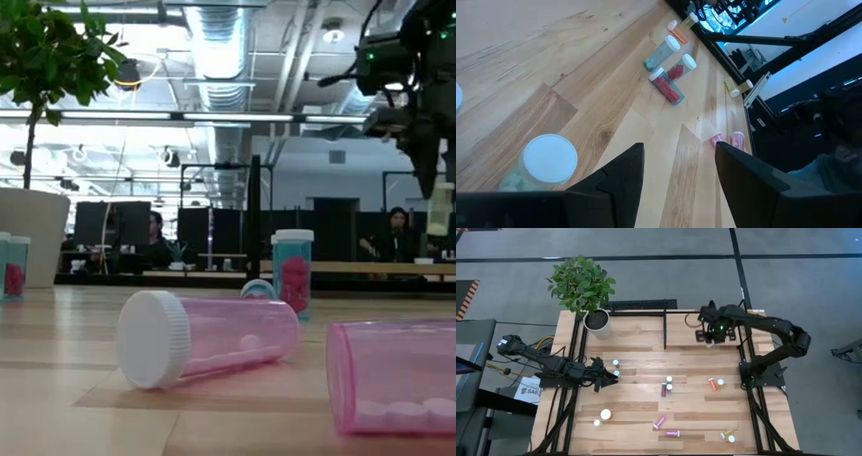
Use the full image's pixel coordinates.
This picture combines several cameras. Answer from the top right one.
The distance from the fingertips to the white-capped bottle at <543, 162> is 6.8 cm.
